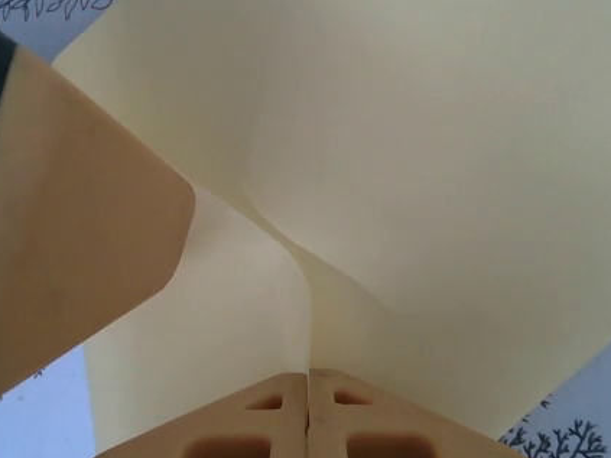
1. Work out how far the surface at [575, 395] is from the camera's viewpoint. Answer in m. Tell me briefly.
Around 0.085 metres.
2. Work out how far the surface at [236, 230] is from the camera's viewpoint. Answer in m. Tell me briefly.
Around 0.099 metres.
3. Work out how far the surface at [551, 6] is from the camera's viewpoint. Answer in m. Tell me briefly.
Around 0.080 metres.
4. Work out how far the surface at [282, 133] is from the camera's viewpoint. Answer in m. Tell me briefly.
Around 0.094 metres.
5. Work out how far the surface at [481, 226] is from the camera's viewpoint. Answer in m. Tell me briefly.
Around 0.086 metres.
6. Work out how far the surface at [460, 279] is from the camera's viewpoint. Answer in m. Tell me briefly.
Around 0.088 metres.
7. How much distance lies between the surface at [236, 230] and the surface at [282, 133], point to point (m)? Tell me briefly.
~0.019 metres
